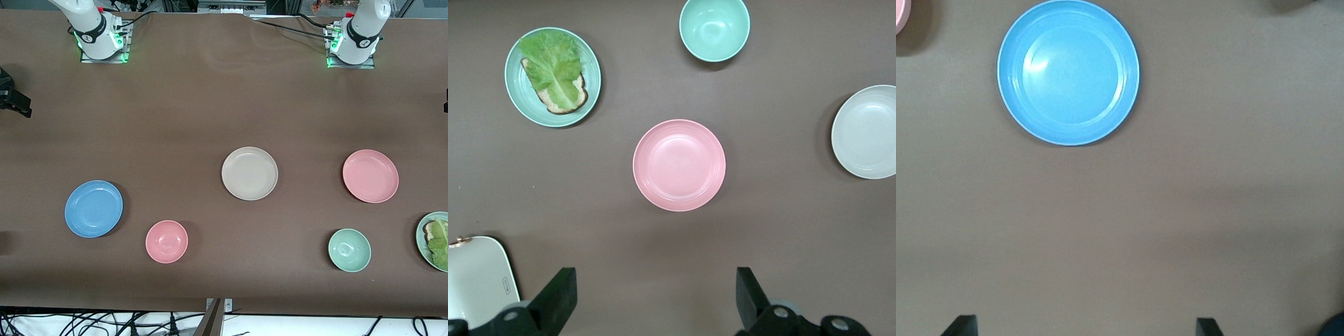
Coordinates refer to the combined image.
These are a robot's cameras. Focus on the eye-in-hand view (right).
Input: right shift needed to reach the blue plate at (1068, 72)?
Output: no
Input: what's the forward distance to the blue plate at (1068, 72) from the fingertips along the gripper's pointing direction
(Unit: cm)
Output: 39.5 centimetres
